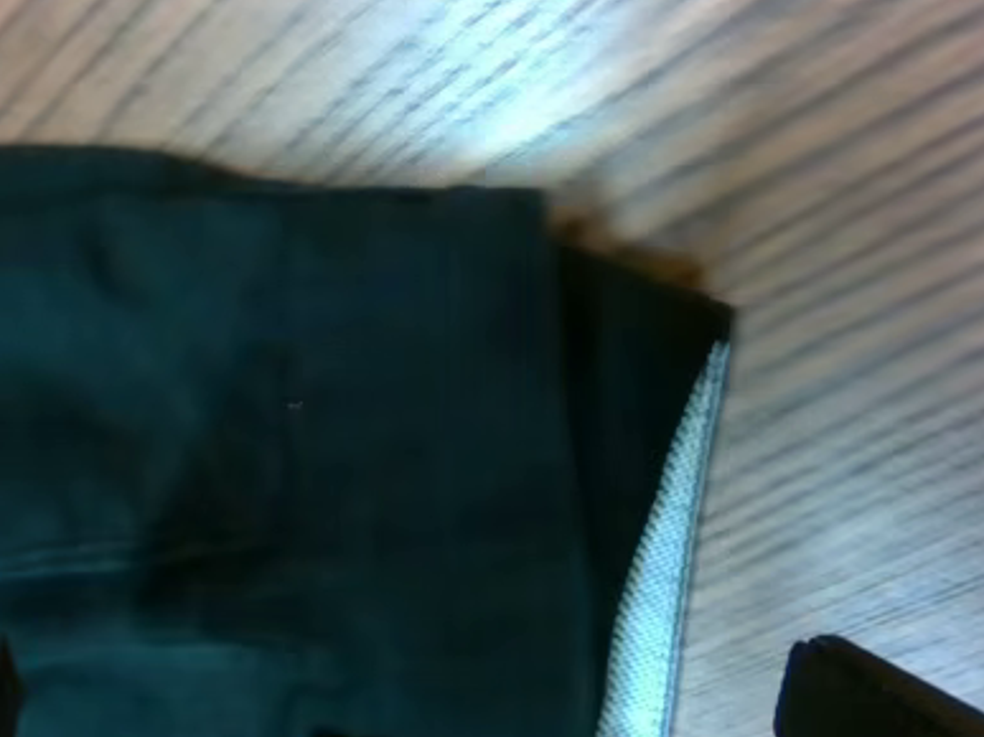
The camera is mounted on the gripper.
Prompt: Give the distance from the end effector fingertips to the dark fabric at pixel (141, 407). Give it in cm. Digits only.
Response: 11.5

